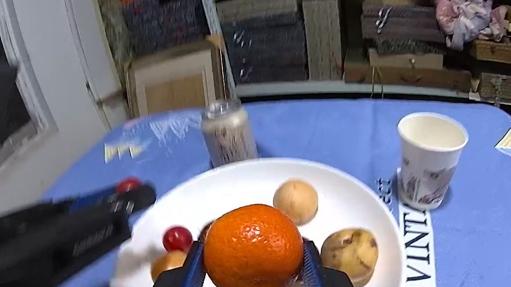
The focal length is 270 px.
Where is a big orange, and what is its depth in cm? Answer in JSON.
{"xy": [253, 251], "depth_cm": 10.3}
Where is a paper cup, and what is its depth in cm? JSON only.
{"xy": [430, 159], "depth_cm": 20.4}
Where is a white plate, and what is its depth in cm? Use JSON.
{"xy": [349, 188], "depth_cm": 25.7}
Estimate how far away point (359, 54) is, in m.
1.14
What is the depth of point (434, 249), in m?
0.21
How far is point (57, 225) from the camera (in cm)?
9.2
